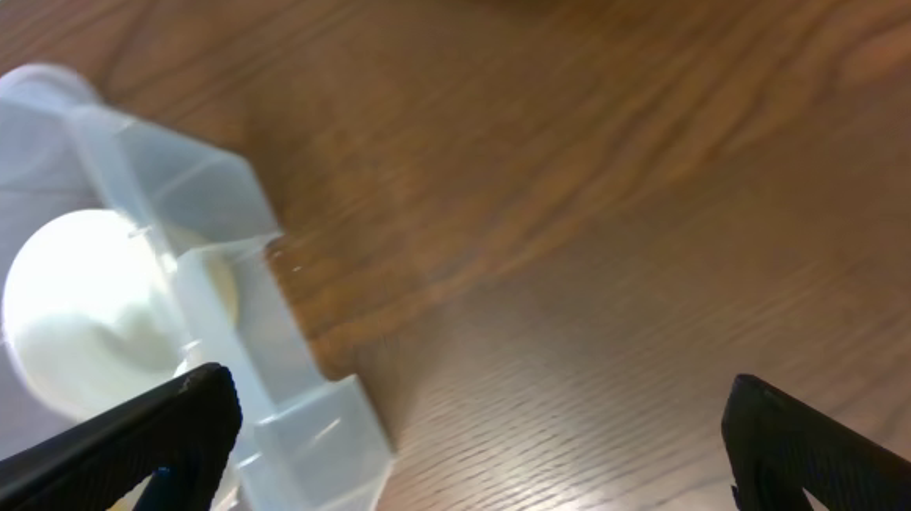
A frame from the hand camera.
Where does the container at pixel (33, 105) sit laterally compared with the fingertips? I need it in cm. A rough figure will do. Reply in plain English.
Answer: Compared with the fingertips, the container sits off to the side by 19 cm to the left.
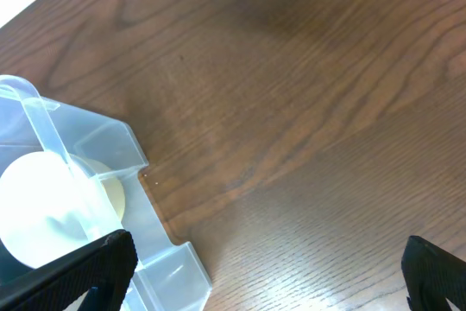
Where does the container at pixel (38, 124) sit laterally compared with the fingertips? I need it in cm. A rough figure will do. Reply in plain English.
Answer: Compared with the fingertips, the container sits off to the side by 17 cm to the left.
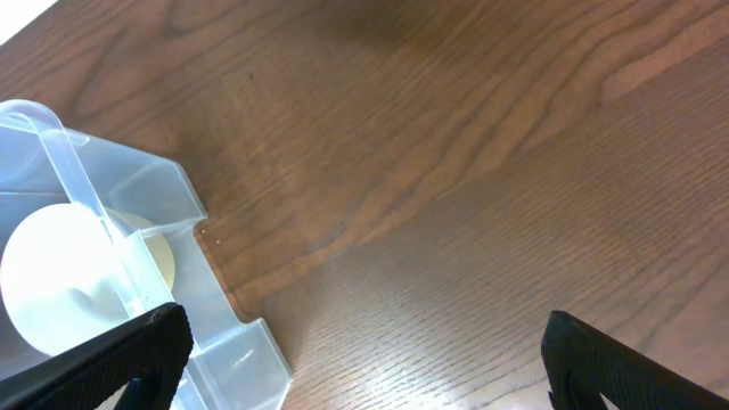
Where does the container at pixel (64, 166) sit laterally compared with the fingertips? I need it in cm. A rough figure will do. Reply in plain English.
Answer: Compared with the fingertips, the container sits off to the side by 17 cm to the left.
